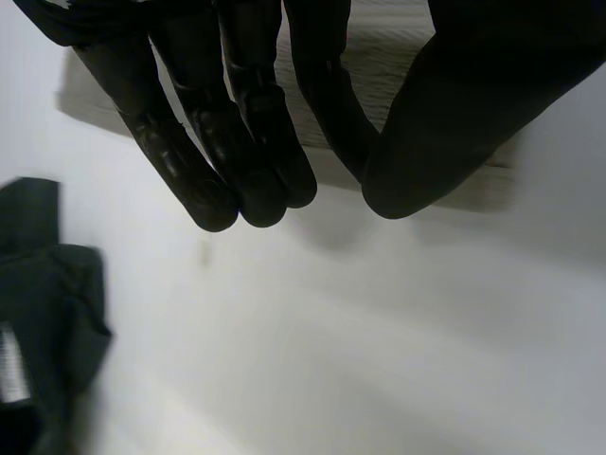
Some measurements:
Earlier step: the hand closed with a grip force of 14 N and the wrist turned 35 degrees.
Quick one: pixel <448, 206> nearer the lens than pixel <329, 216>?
yes

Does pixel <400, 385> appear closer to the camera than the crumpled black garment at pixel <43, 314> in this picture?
yes

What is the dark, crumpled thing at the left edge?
Dark cloth, possibly a garment

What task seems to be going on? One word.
Grasping

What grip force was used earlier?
The grip force was 14 N.

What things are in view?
Black robot hand, greyish-beige block-like object, dark cloth, white surface

